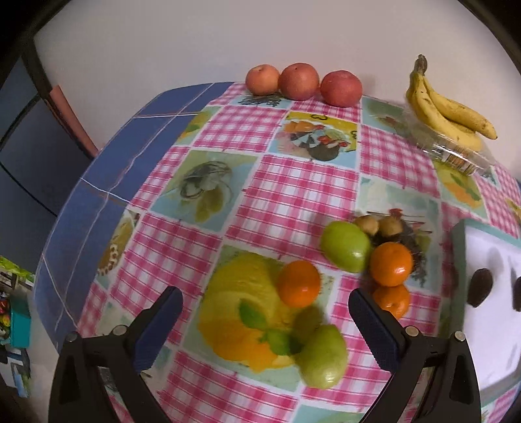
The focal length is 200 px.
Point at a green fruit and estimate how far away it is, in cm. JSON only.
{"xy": [344, 244], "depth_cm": 15.4}
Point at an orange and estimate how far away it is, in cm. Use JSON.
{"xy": [391, 259], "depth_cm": 12.8}
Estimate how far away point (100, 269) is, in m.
0.210
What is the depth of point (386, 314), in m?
0.074
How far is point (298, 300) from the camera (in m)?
0.146
